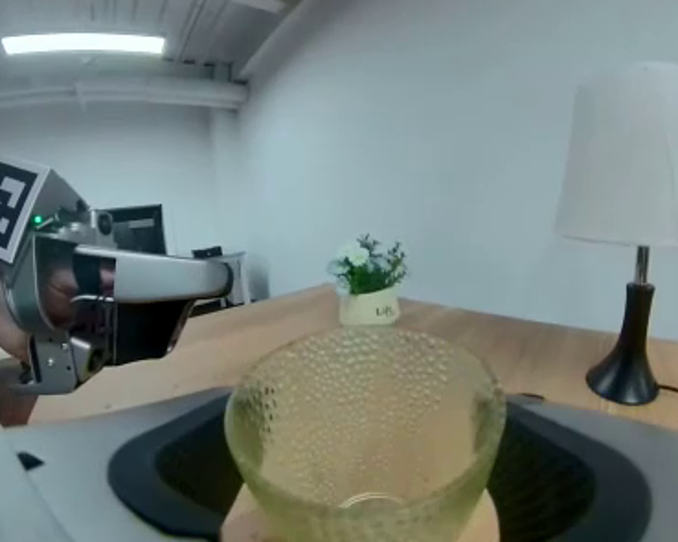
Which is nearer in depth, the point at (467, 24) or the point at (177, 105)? The point at (467, 24) is closer to the camera.
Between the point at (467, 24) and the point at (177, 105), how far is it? Just about 3.18 m.
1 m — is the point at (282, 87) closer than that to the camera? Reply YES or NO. NO.
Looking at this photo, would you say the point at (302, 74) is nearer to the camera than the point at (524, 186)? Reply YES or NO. NO.
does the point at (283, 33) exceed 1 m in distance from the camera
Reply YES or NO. YES.
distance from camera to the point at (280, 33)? Maybe 1.74 m.
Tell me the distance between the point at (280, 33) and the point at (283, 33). The distance is about 0.03 m.
